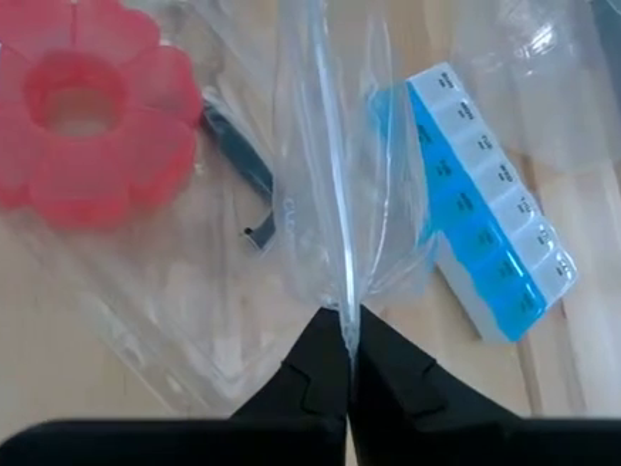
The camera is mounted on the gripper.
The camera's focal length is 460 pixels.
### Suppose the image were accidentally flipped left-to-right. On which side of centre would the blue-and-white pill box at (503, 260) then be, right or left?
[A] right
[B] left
[B] left

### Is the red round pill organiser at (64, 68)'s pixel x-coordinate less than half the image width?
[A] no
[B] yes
[B] yes

